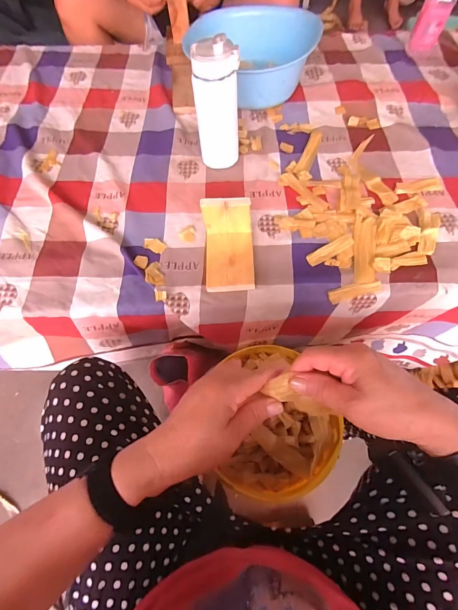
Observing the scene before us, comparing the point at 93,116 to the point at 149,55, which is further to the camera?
the point at 149,55

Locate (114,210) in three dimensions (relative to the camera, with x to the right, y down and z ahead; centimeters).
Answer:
(-21.0, -17.2, 58.7)

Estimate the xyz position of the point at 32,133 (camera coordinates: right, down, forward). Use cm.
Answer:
(-41.1, -36.0, 67.4)

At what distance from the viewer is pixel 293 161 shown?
24.85 inches

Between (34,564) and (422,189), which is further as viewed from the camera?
(422,189)

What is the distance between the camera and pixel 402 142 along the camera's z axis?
0.637 metres

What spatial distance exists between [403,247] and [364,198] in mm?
118

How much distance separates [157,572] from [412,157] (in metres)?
0.773

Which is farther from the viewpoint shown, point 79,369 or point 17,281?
point 17,281

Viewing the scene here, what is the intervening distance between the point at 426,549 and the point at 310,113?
0.749 metres

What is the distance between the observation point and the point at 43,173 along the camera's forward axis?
62.2 cm

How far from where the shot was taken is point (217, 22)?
686 mm

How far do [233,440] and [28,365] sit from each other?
527 millimetres

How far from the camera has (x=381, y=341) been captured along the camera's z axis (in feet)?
2.479

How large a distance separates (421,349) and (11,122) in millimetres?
1031

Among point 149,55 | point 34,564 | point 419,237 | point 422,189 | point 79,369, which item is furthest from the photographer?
point 149,55

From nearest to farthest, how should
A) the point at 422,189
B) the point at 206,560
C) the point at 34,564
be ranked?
the point at 34,564 → the point at 206,560 → the point at 422,189

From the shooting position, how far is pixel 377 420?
24.8cm

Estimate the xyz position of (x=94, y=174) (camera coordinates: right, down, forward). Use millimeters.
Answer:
(-269, -262, 643)

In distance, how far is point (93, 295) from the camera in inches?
20.14

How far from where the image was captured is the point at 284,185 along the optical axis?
597 millimetres

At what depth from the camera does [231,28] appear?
2.283ft

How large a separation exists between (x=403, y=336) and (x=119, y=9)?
1131mm
